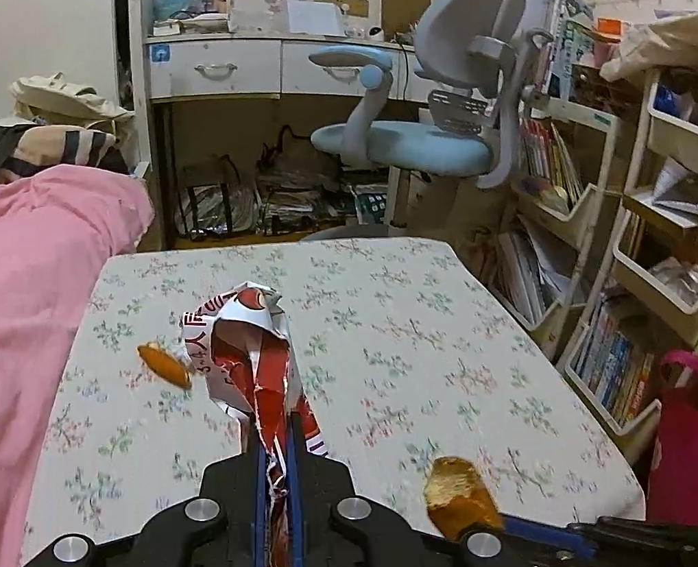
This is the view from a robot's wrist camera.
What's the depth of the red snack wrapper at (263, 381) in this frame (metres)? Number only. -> 0.106
